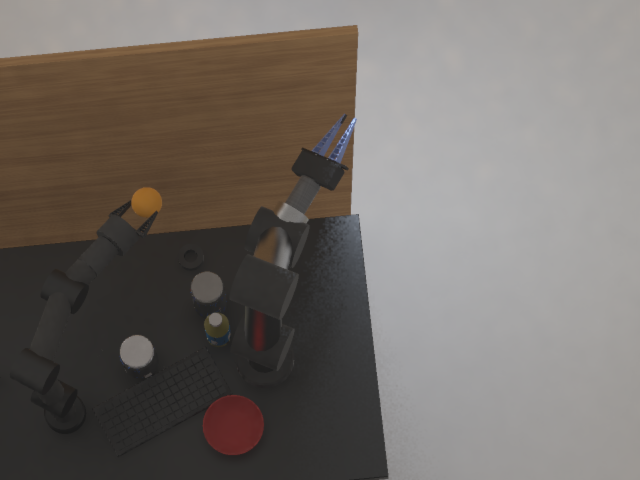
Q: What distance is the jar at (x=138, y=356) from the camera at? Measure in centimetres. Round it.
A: 403 cm or so.
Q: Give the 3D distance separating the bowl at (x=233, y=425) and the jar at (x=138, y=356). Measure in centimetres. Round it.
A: The distance is about 27 cm.
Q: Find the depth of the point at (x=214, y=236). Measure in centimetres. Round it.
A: Roughly 423 cm.
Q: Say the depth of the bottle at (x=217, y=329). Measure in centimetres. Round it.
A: About 404 cm from the camera.
